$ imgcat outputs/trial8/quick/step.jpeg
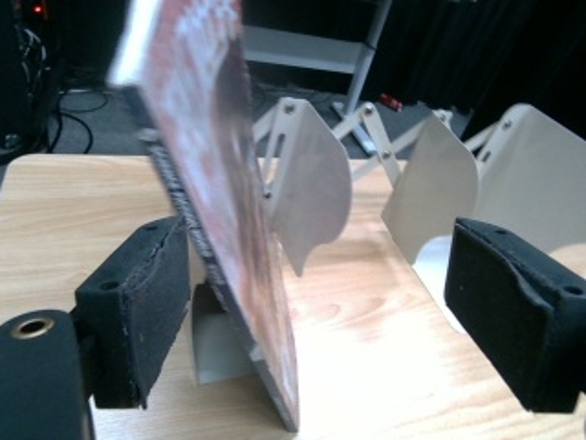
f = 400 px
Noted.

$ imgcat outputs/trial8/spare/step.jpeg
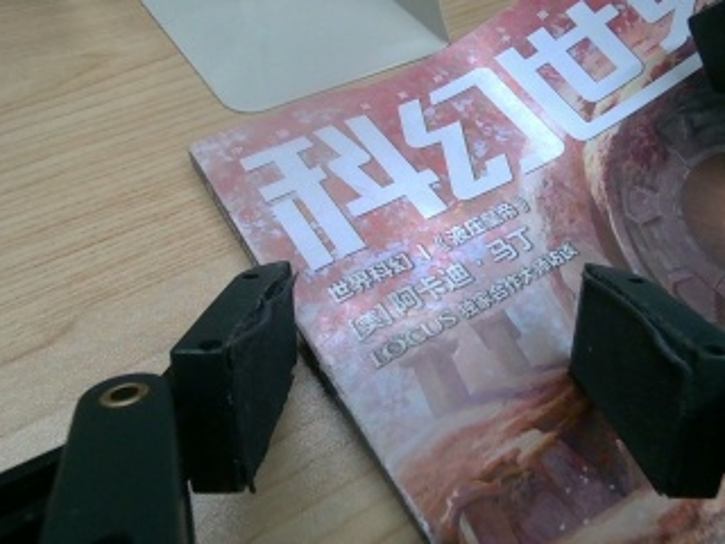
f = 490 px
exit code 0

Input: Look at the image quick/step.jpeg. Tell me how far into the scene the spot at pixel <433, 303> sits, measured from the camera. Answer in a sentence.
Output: Along the camera's viewing axis, the spot at pixel <433, 303> is 403 mm out.
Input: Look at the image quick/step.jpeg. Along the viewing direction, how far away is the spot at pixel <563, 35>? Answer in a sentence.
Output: Measured from the camera, the spot at pixel <563, 35> is 1300 mm away.
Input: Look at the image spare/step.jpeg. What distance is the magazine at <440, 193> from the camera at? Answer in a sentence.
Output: The magazine at <440, 193> lies at roughly 127 mm from the camera.
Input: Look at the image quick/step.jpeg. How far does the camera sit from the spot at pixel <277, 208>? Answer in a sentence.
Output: The estimated depth of the spot at pixel <277, 208> from the camera is 380 mm.
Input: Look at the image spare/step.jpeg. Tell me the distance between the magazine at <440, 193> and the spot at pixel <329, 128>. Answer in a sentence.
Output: The magazine at <440, 193> and the spot at pixel <329, 128> are 38 mm apart.
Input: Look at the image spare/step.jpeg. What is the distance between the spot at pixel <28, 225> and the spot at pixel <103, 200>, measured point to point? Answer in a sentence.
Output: As the crow flies, the spot at pixel <28, 225> to the spot at pixel <103, 200> is 17 mm.
